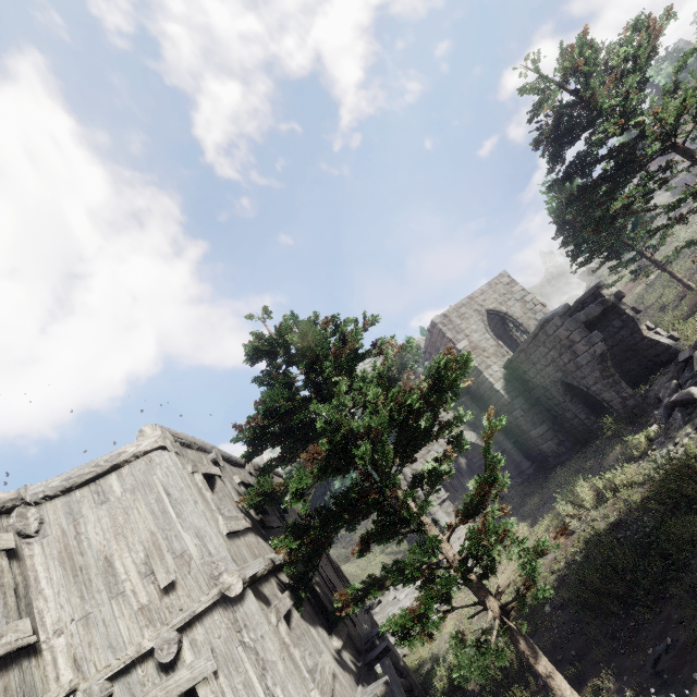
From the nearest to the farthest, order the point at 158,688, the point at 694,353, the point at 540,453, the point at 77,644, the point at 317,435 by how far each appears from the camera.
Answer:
1. the point at 158,688
2. the point at 77,644
3. the point at 317,435
4. the point at 694,353
5. the point at 540,453

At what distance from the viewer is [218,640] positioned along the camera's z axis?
4.61m

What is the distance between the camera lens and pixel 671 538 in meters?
6.98

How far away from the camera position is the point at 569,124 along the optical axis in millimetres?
12711

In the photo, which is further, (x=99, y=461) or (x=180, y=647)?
(x=99, y=461)

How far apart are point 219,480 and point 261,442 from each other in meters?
1.16

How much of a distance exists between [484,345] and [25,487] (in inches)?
756

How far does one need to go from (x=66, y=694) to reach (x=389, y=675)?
850cm

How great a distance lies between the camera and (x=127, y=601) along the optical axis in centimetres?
487

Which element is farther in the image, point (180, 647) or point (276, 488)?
point (276, 488)

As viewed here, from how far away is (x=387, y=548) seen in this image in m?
28.7

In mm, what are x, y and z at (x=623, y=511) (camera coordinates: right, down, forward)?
(7607, 4504, 9641)

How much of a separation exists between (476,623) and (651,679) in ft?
25.5

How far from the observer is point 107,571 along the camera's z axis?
5.06 m

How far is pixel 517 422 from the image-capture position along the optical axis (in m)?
18.7

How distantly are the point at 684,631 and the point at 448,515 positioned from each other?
13121mm

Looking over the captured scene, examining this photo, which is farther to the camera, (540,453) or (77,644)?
(540,453)

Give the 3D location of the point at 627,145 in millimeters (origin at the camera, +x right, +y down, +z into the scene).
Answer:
(9569, -6957, 11938)

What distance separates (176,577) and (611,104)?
619 inches

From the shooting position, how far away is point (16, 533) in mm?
5258

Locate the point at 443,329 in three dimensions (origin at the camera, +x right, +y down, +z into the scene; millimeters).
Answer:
(5541, -1108, 20266)

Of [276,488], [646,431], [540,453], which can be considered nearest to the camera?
[276,488]

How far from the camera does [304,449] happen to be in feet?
28.8
